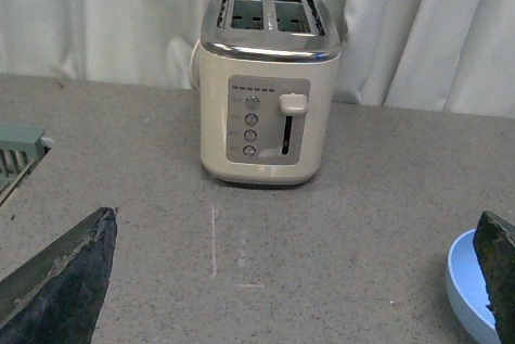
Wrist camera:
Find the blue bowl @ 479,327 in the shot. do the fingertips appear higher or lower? higher
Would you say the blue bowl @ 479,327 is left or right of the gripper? right
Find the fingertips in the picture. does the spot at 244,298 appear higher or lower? lower
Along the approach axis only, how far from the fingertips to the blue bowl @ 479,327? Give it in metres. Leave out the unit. 0.141
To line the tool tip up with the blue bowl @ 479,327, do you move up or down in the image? down
